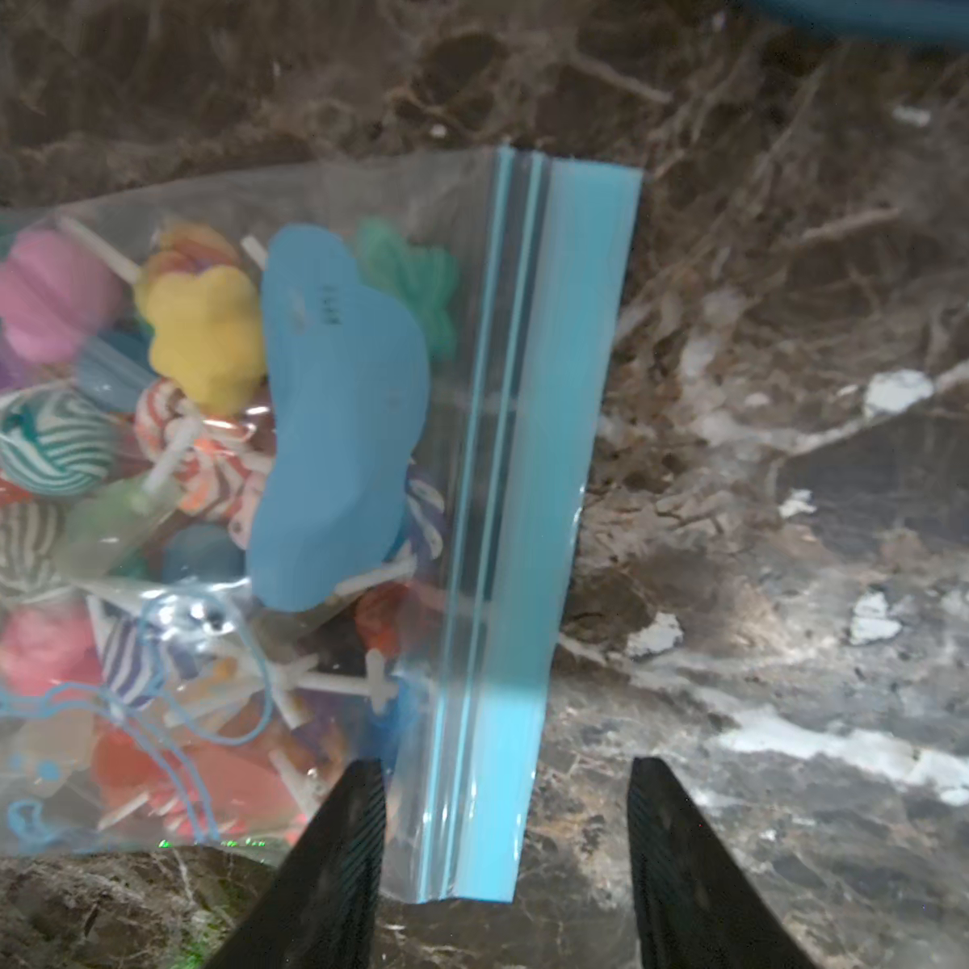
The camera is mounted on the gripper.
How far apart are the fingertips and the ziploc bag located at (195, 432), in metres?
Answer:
0.083 metres
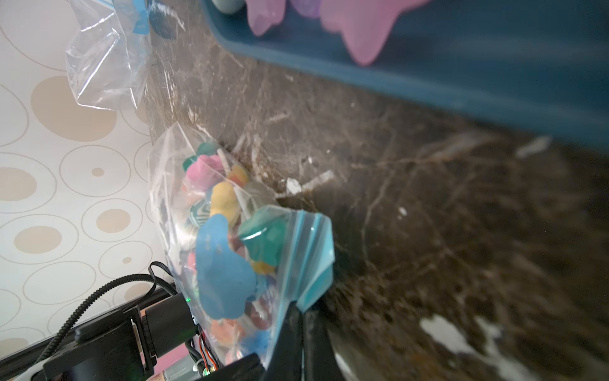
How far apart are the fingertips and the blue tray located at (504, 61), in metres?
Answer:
0.098 metres
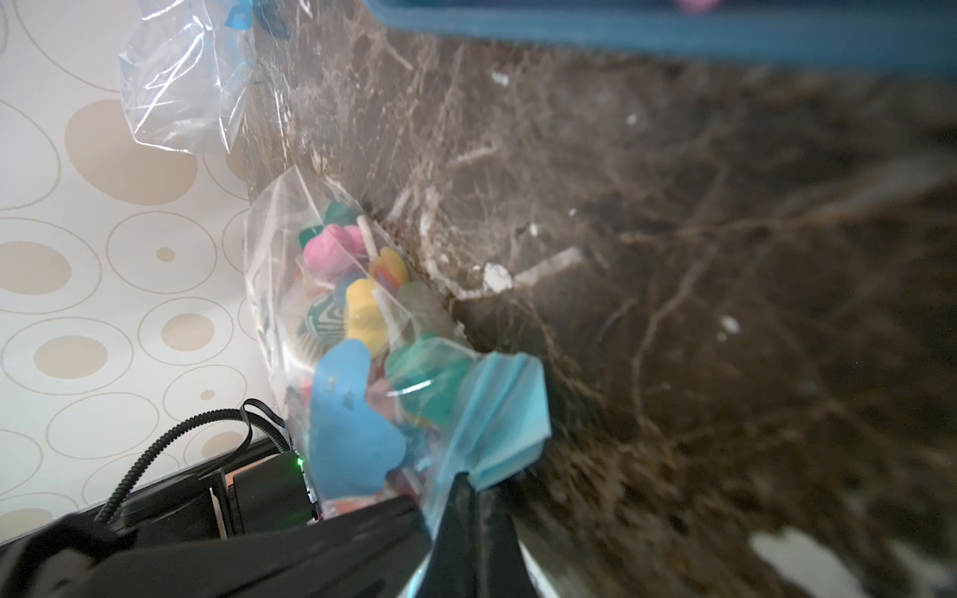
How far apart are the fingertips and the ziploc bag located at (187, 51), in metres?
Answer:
0.272 metres
